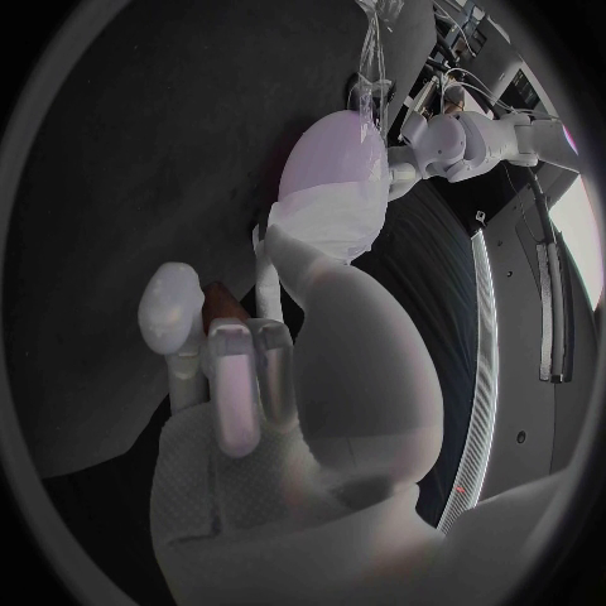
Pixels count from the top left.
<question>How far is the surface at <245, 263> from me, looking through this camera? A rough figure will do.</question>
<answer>About 12 inches.</answer>
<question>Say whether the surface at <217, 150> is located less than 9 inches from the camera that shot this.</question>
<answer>Yep.</answer>
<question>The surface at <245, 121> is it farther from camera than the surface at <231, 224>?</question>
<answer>Nope.</answer>
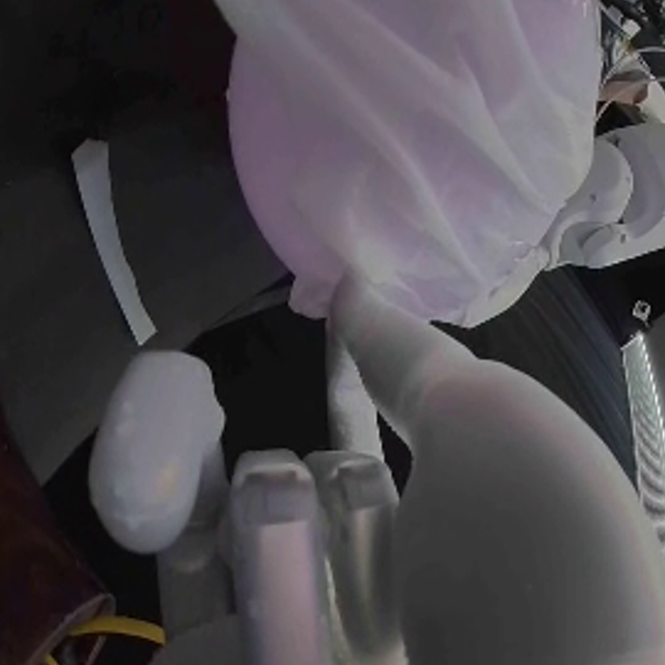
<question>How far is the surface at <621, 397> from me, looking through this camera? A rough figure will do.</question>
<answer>About 60 inches.</answer>
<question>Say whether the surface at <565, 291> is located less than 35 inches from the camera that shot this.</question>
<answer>Nope.</answer>
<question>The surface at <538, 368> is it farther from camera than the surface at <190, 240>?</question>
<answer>Yep.</answer>
